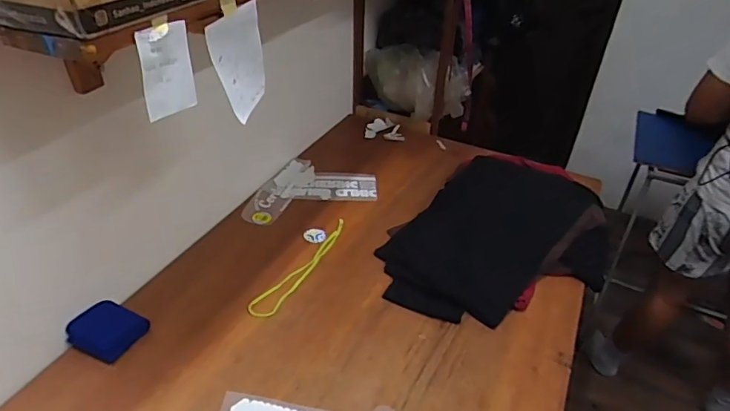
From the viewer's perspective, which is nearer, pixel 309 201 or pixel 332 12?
pixel 309 201

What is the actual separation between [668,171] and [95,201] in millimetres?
1647

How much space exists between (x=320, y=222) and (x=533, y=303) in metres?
0.573

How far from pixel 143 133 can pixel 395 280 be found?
0.630 m

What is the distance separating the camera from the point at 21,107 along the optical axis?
83.9 centimetres

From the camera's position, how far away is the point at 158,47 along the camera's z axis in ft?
1.923

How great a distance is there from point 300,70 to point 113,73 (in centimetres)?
68.6

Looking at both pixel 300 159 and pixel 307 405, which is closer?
pixel 307 405

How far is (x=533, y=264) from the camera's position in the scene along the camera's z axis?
3.996 feet

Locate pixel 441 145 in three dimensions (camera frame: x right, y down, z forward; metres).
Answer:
(0.265, -0.209, 1.727)

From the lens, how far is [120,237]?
106.5 centimetres

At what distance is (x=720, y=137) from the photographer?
1410 mm

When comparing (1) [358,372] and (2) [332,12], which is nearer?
(1) [358,372]

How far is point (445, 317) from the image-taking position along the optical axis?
1.102 metres

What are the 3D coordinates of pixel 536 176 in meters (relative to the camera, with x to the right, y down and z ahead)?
(0.444, -0.074, 1.299)

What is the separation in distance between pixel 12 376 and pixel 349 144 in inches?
44.27

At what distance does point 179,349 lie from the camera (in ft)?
3.267

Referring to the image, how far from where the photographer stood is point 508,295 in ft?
3.806

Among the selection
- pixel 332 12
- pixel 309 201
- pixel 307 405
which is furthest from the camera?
pixel 332 12

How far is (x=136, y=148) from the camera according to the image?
103.1 centimetres

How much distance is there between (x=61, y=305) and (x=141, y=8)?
0.695m

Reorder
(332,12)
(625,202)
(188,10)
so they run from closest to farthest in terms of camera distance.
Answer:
(188,10), (332,12), (625,202)

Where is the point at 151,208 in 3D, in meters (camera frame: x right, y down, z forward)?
(-0.470, 0.006, 1.103)
